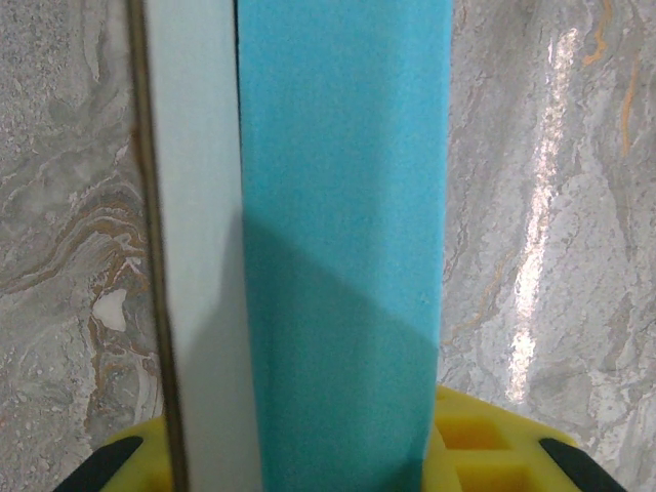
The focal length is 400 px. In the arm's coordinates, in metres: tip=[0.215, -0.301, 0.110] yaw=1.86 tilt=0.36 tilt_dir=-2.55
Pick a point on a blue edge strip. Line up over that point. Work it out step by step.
Blue edge strip: pixel (344, 79)
Where the gripper would land: (361, 301)
Gap right in the image ~ 0.004 m
Gap up in the image ~ 0.060 m
Image right, in the arm's axes = (cos(yaw), sin(yaw)) = (cos(1.86), sin(1.86)) = (-0.285, 0.958)
Image up, in the arm's axes = (-sin(yaw), cos(yaw)) = (-0.958, -0.285)
Move = gap right * image right + gap up * image up = 0.004 * (-0.285, 0.958) + 0.060 * (-0.958, -0.285) = (-0.059, -0.013) m
New position = tip + move = (0.215, -0.301) + (-0.059, -0.013) = (0.156, -0.314) m
Length of the move = sqrt((-0.059)**2 + (-0.013)**2) = 0.060 m
Lined up already (within 0.02 m)? 0.060 >= 0.02, so no
